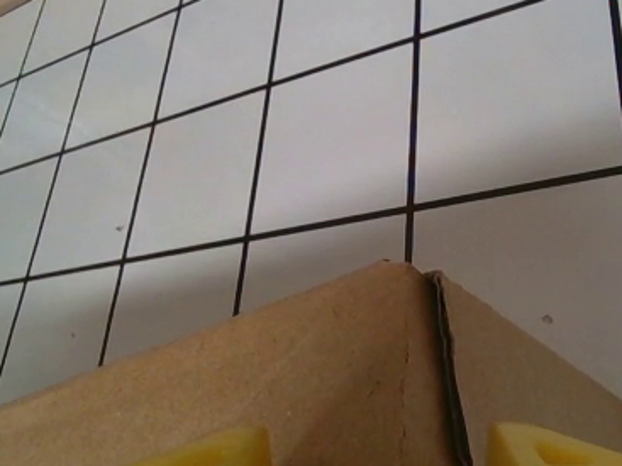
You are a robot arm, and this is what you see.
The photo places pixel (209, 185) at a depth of 0.403m.
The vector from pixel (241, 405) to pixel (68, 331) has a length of 0.349m.
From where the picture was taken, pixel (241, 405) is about 0.111m away.
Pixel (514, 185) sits 0.285m from the camera.
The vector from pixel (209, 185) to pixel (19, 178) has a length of 0.217m.
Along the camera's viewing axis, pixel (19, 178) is 0.541m out.
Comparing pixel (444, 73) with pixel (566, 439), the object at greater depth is pixel (444, 73).
